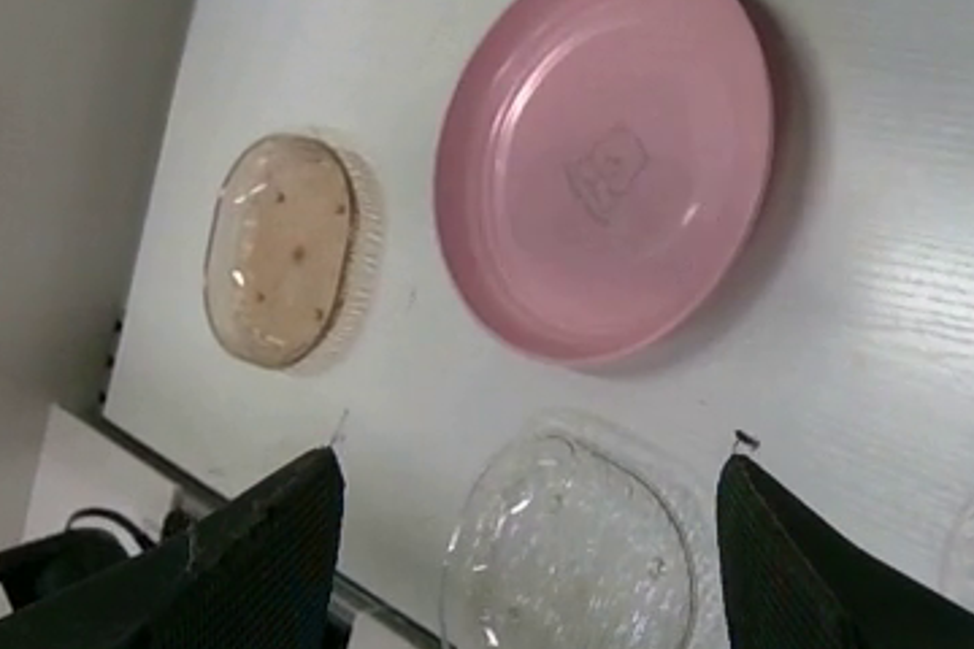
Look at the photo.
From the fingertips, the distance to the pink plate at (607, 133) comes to 0.387 meters.
